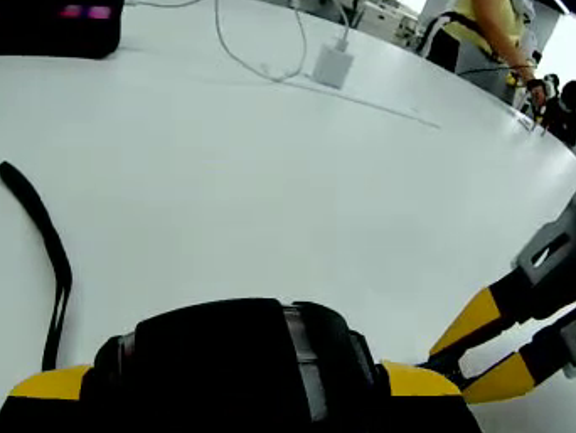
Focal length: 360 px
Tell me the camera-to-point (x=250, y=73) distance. 43.4cm
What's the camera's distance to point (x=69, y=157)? 22.1cm
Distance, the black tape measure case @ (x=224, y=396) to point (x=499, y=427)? 21.7cm
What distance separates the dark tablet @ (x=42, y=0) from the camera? 27.3cm
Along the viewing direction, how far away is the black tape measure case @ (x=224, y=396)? 7.3cm
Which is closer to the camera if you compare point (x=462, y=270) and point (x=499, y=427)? point (x=499, y=427)
